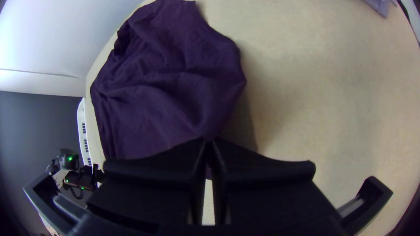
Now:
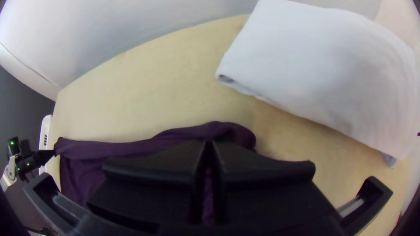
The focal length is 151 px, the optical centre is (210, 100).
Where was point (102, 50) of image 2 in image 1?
[119, 20]
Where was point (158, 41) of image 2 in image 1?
out of view
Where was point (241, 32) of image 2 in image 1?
out of view
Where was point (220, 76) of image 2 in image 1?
out of view
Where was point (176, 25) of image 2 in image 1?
out of view
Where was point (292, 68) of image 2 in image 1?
out of view
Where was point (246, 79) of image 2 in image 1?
out of view
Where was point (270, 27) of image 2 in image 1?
out of view
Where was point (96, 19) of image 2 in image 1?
out of view
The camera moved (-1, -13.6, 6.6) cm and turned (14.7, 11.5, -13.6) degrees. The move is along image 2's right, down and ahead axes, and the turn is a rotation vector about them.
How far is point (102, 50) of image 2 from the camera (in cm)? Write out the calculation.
Match in image 1: (119, 20)
Lens distortion: too large to triangulate
Estimated depth: about 46.2 cm
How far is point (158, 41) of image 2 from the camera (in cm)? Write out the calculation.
Match in image 1: out of view, so can't triangulate
Estimated depth: about 30.0 cm
